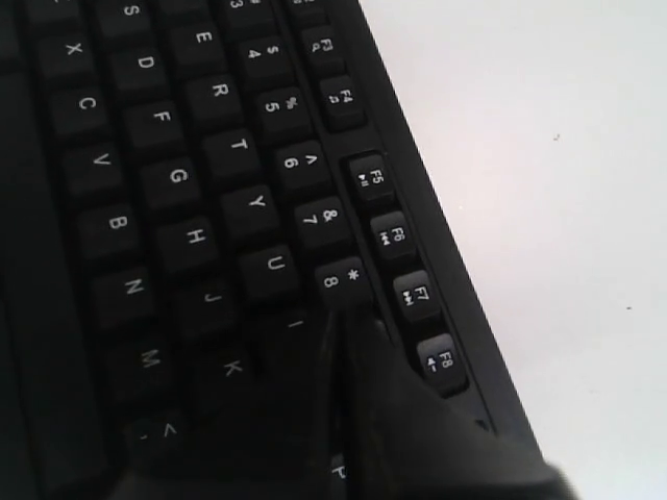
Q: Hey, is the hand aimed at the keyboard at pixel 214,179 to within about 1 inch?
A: No
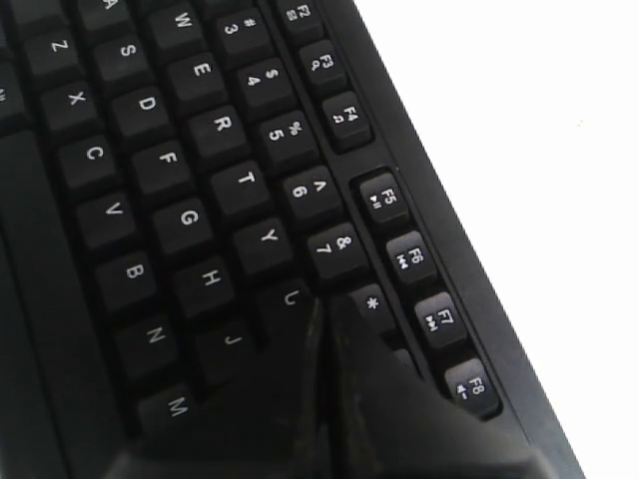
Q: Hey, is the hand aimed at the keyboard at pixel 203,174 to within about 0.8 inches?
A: No
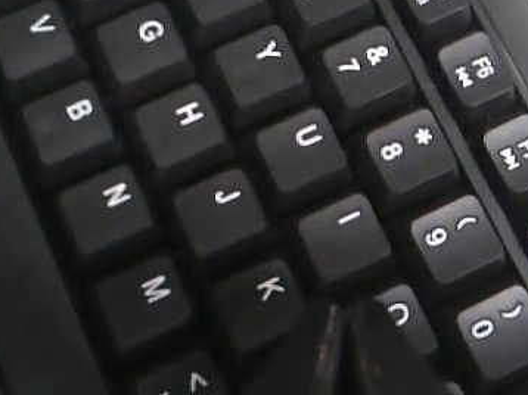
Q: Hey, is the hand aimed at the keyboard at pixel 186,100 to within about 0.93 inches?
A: No
